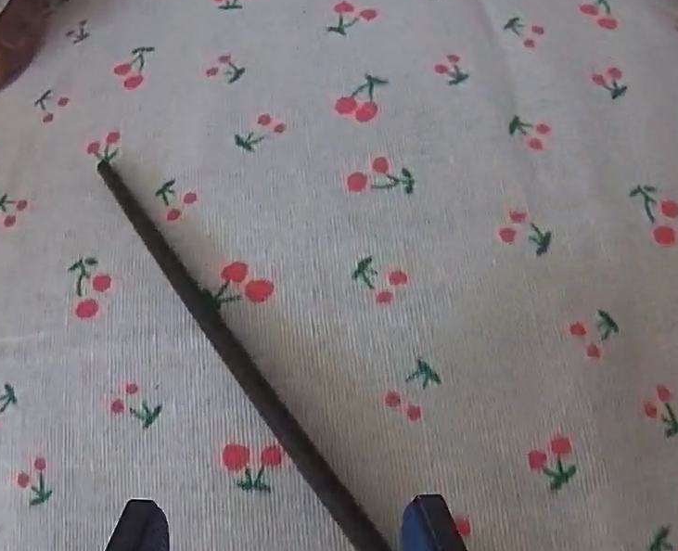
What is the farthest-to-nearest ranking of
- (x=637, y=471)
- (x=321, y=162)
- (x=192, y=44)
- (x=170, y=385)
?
1. (x=192, y=44)
2. (x=321, y=162)
3. (x=170, y=385)
4. (x=637, y=471)

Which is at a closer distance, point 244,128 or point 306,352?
point 306,352

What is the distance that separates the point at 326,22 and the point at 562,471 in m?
0.15

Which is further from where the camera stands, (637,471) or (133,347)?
(133,347)

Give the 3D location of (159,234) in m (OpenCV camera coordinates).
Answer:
(-0.048, -0.011, 0.178)

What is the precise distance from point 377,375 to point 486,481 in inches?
1.37

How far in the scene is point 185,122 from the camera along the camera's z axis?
0.20 m

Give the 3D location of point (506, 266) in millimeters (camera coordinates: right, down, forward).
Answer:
(41, -2, 165)

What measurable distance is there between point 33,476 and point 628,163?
176 mm

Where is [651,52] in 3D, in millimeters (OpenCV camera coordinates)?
(100, -72, 194)

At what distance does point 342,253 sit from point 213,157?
0.159 feet

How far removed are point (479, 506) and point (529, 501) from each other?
0.036 feet

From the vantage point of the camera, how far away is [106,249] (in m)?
0.18

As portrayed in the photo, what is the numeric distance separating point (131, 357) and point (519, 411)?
0.09 m

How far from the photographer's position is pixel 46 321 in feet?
0.56

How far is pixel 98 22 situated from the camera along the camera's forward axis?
221 mm

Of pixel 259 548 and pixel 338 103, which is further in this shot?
pixel 338 103

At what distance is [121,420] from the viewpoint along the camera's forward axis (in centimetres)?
15.6

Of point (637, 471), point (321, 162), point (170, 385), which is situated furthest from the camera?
point (321, 162)

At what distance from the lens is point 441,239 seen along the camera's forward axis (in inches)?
6.70

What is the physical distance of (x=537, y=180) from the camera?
0.18 m

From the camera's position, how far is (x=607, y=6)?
204mm

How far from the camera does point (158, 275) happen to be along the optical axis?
0.17m
